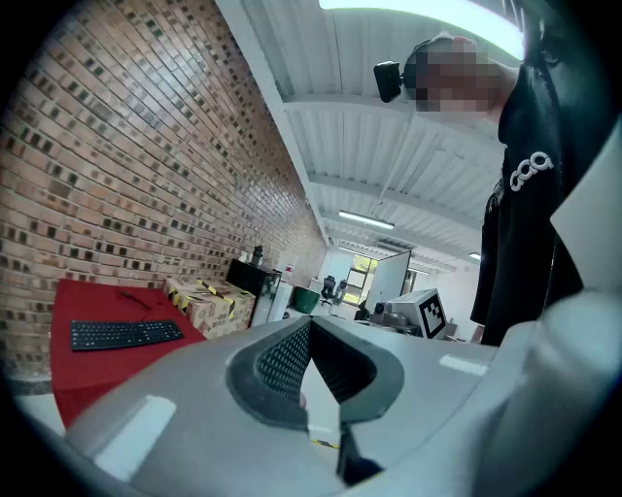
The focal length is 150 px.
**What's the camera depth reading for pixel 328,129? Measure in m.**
1.62

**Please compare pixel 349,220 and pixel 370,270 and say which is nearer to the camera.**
pixel 349,220

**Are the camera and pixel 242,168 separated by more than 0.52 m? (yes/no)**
Yes

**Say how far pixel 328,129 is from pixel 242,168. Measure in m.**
1.29

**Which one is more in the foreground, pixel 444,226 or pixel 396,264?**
pixel 396,264

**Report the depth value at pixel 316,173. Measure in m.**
2.71

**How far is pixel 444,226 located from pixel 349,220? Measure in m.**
2.51

